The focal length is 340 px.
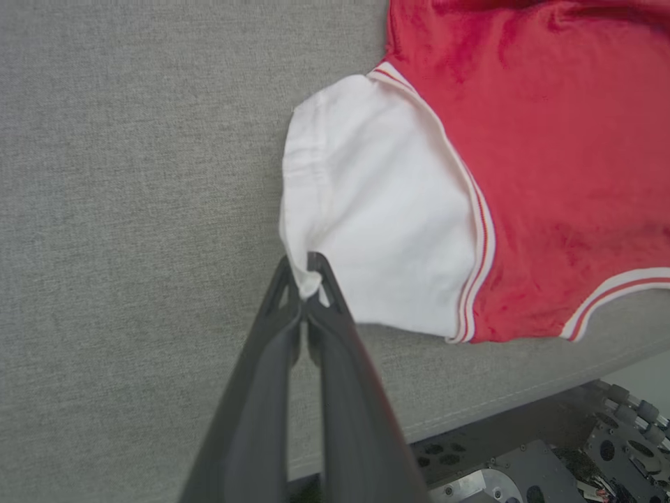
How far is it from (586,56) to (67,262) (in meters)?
0.34

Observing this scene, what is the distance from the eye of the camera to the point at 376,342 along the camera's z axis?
181mm

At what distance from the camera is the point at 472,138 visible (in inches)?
8.08

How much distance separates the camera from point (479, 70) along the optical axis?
0.21m

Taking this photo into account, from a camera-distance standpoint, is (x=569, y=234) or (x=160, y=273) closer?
(x=160, y=273)

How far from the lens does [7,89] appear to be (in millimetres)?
132

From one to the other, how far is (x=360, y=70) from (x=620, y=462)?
0.54 meters

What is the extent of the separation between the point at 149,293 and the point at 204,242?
0.111 feet

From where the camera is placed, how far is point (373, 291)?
16.5 centimetres

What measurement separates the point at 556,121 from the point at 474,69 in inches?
2.57

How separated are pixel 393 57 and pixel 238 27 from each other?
3.50 inches

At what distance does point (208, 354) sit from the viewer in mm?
153

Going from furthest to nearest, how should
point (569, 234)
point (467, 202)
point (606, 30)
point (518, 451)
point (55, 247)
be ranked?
point (518, 451)
point (606, 30)
point (569, 234)
point (467, 202)
point (55, 247)

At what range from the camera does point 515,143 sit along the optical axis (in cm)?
21.5

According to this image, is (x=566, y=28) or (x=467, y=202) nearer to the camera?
(x=467, y=202)

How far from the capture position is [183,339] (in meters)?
0.15

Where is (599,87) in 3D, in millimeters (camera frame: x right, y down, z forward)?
(178, -111, 241)

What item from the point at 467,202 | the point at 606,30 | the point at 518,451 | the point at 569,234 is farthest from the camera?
the point at 518,451

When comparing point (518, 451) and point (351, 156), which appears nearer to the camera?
point (351, 156)

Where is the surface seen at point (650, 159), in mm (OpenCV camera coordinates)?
(213, -62, 245)

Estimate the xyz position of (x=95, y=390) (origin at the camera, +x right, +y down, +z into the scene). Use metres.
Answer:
(-0.104, 0.061, 0.136)

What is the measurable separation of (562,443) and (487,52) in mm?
460

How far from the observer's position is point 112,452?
0.456 feet
